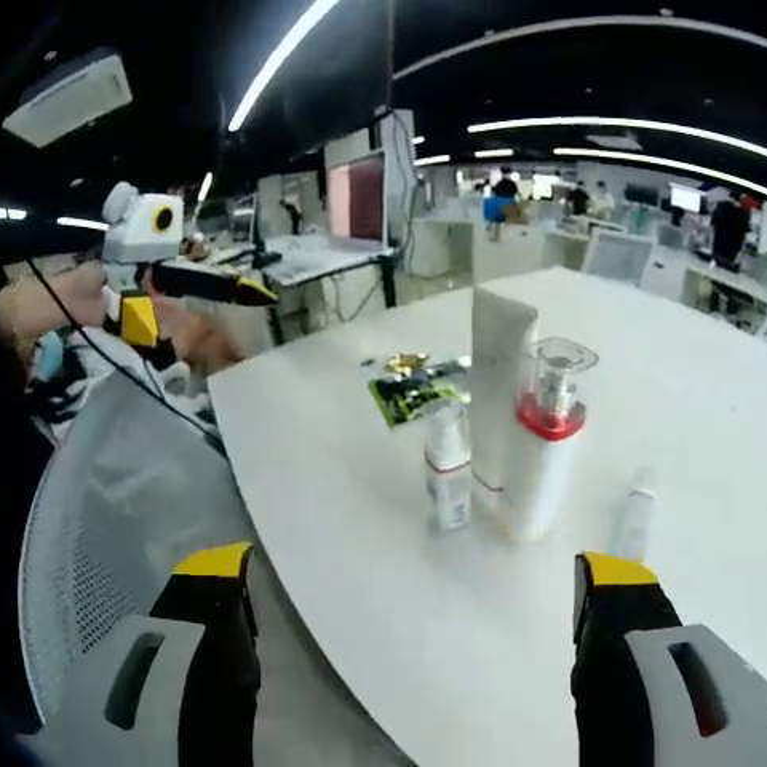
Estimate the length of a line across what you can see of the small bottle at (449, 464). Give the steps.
Physical span ≈ 2.9 cm
Edge pixels: (425, 464), (468, 464)
Apparent span = 468 − 425 = 43 px
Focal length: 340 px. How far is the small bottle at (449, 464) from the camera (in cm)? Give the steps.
Distance = focal length × physical span ÷ apparent span = 340 × 2.9 ÷ 43 = 22.9 cm
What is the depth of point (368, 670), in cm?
17.3
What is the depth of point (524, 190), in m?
4.647
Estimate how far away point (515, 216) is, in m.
2.666
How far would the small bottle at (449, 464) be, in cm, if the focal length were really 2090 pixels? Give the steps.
Distance = focal length × physical span ÷ apparent span = 2090 × 2.9 ÷ 43 = 141.0 cm
